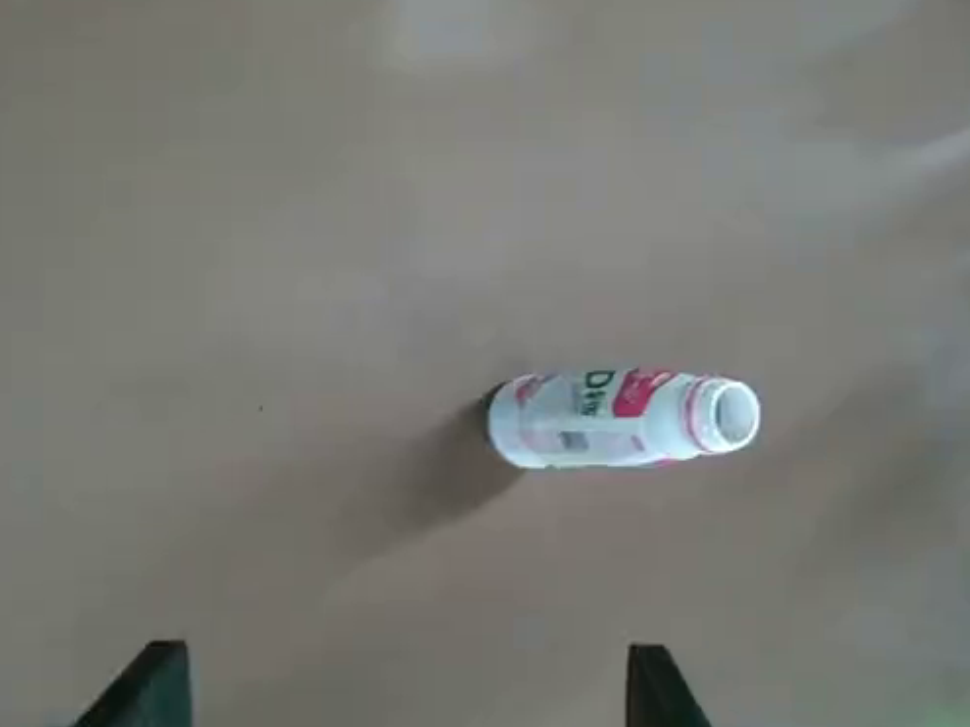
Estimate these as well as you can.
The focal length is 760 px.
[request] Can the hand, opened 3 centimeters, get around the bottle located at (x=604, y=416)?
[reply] No.
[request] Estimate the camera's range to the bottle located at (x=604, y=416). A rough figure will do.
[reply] Roughly 43 centimeters from the viewpoint.
